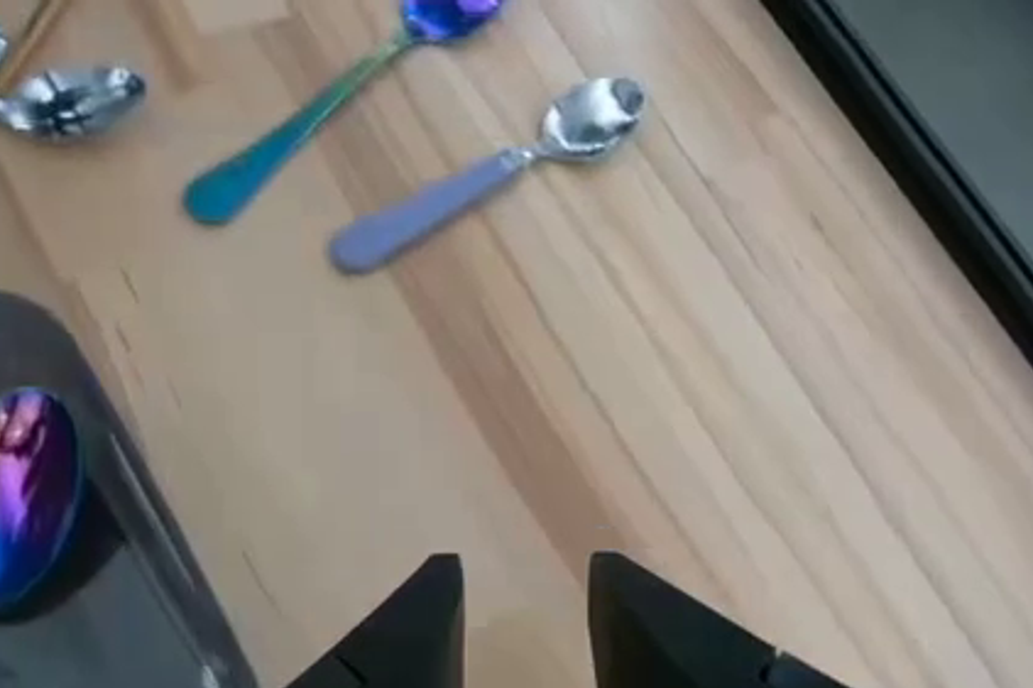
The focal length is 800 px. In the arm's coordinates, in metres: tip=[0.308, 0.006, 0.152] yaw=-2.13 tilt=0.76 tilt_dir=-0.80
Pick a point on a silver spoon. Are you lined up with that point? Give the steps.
Silver spoon: pixel (596, 113)
Spot straight below the gripper: (379, 683)
Gap right in the image ~ 0.082 m
Gap up in the image ~ 0.240 m
Image right, in the arm's axes = (cos(yaw), sin(yaw)) = (cos(-2.13), sin(-2.13)) = (-0.531, -0.848)
Image up, in the arm's axes = (-sin(yaw), cos(yaw)) = (0.848, -0.531)
Move = gap right * image right + gap up * image up = 0.082 * (-0.531, -0.848) + 0.240 * (0.848, -0.531) = (0.160, -0.197) m
New position = tip + move = (0.308, 0.006) + (0.160, -0.197) = (0.468, -0.191) m
Length of the move = sqrt(0.160**2 + (-0.197)**2) = 0.254 m
Lined up (within 0.02 m)? 0.254 >= 0.02, so no
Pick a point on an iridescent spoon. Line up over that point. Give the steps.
Iridescent spoon: pixel (231, 194)
Spot straight below the gripper: (379, 683)
Gap right in the image ~ -0.067 m
Gap up in the image ~ 0.180 m
Image right, in the arm's axes = (cos(yaw), sin(yaw)) = (cos(-2.13), sin(-2.13)) = (-0.531, -0.848)
Image up, in the arm's axes = (-sin(yaw), cos(yaw)) = (0.848, -0.531)
Move = gap right * image right + gap up * image up = -0.067 * (-0.531, -0.848) + 0.180 * (0.848, -0.531) = (0.188, -0.039) m
New position = tip + move = (0.308, 0.006) + (0.188, -0.039) = (0.496, -0.033) m
Length of the move = sqrt(0.188**2 + (-0.039)**2) = 0.192 m
Lined up before moving (within 0.02 m)? 0.192 >= 0.02, so no
